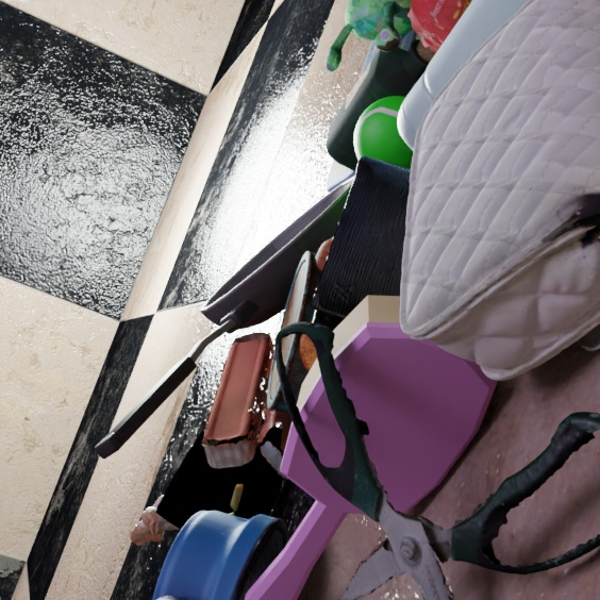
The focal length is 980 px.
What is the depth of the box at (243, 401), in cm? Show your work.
Endpoints: (267, 334), (224, 469)
Real size ≈ 11.0 cm
Size in the image = √((267 − 224)² + (469 − 334)²) = 142 px
Depth = focal length × real size / size in the image = 980 × 11.0 / 142 = 75.9 cm
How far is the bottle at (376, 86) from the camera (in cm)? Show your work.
Endpoints: (413, 41), (330, 156)
Real size ≈ 11.6 cm
Size in the image = √((413 − 330)² + (156 − 41)²) = 142 px
Depth = focal length × real size / size in the image = 980 × 11.6 / 142 = 80.1 cm
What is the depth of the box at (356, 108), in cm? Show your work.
Endpoints: (412, 34), (328, 187)
Real size ≈ 16.6 cm
Size in the image = √((412 − 328)² + (187 − 34)²) = 175 px
Depth = focal length × real size / size in the image = 980 × 16.6 / 175 = 93.0 cm
